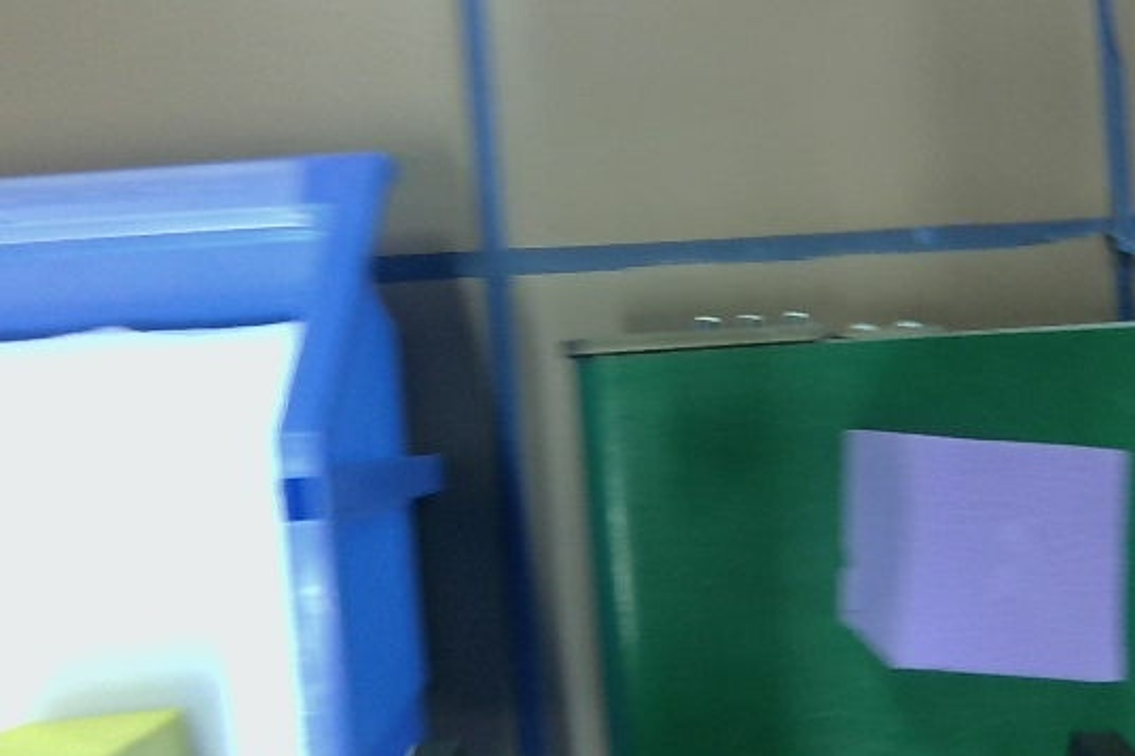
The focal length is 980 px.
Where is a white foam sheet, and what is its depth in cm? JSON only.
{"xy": [142, 545], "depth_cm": 33.4}
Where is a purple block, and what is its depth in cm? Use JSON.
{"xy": [985, 545], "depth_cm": 30.0}
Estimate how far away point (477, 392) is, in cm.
37.2
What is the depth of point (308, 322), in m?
0.265
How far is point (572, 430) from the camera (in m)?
0.373
